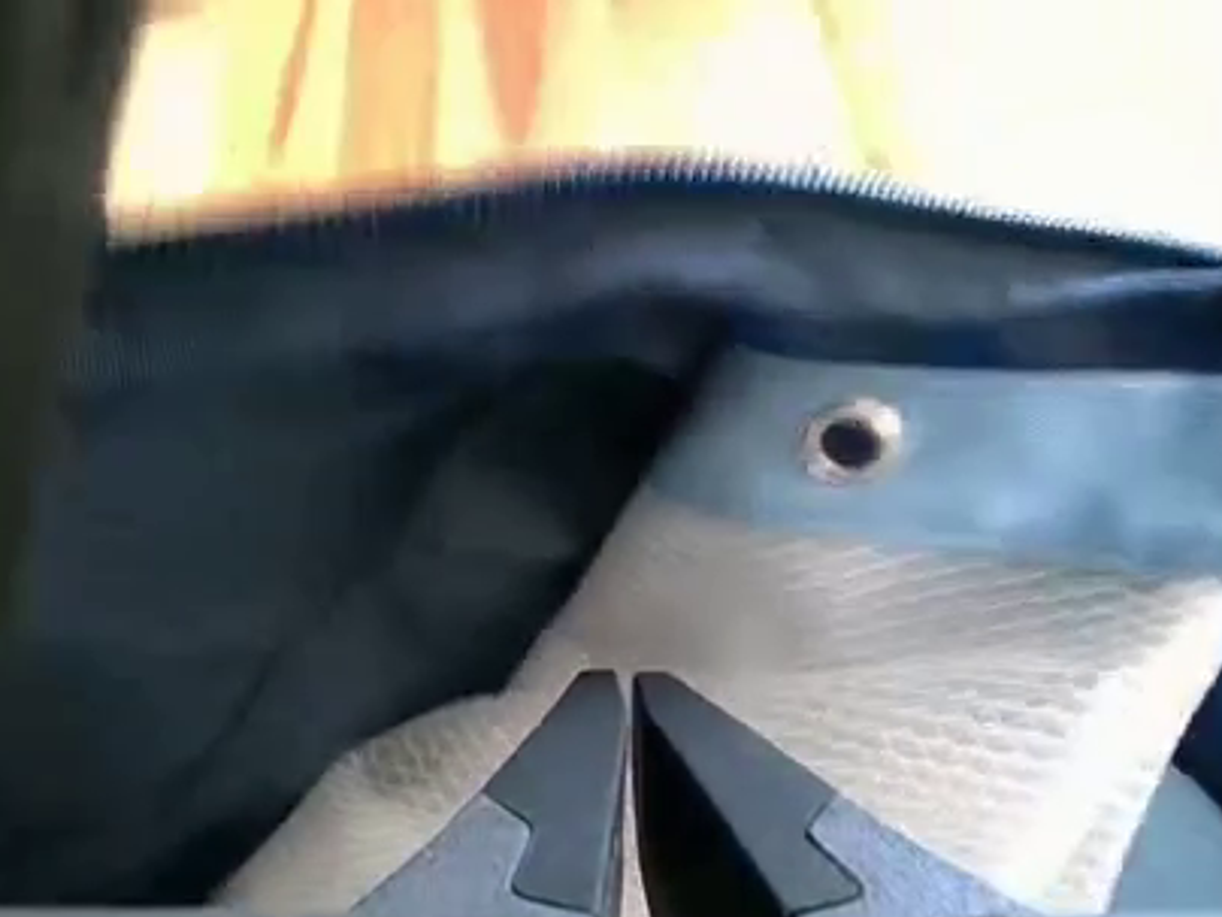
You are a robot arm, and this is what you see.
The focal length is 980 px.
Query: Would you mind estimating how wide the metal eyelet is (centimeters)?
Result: 1.2 cm
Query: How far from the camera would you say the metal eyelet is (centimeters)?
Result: 12.8 cm
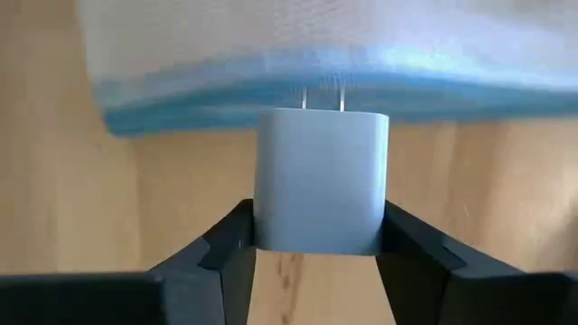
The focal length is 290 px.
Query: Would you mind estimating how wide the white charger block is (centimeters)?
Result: 3.6 cm
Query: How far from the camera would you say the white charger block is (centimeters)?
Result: 7.9 cm
